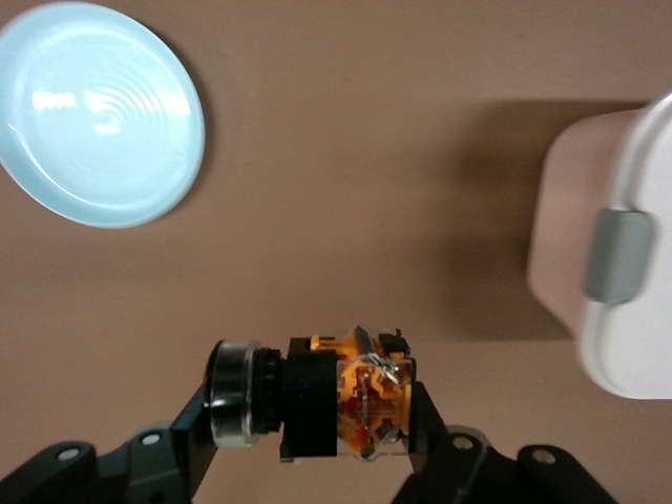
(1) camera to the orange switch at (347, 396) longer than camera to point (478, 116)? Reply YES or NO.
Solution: NO
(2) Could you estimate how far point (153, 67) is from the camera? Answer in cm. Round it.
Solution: 35
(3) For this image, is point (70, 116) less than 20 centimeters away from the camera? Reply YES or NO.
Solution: NO
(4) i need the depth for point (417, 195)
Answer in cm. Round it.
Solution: 41
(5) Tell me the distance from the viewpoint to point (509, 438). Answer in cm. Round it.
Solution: 51
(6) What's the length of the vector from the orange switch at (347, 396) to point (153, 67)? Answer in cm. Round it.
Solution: 35
